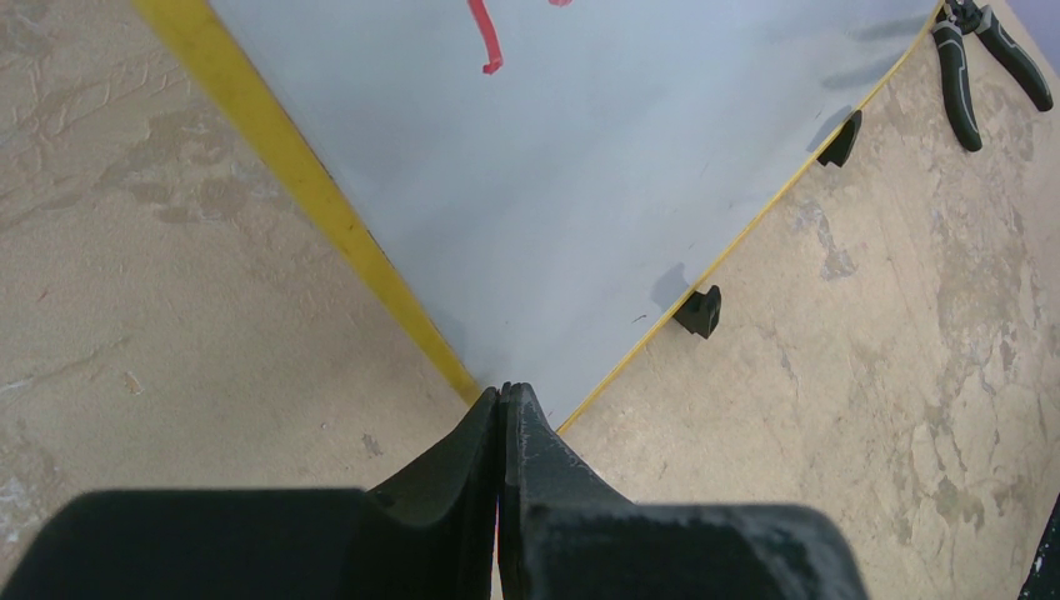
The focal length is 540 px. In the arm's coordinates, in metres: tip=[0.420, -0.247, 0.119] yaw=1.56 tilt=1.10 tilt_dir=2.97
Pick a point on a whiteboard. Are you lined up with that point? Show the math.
Whiteboard: at (554, 180)
Going straight down, the gripper lands at: (448, 407)
Offset right in the image ~ -0.002 m
Offset up in the image ~ 0.044 m
Image right, in the arm's axes = (cos(yaw), sin(yaw)) = (cos(1.56), sin(1.56)) = (0.011, 1.000)
Image up, in the arm's axes = (-sin(yaw), cos(yaw)) = (-1.000, 0.011)
Move = offset right * image right + offset up * image up = -0.002 * (0.011, 1.000) + 0.044 * (-1.000, 0.011) = (-0.044, -0.002) m
Goal = tip + move = (0.420, -0.247) + (-0.044, -0.002) = (0.376, -0.249) m
Distance to move = sqrt((-0.044)**2 + (-0.002)**2) = 0.044 m
Lined up (within 0.02 m)? 0.044 >= 0.02, so no
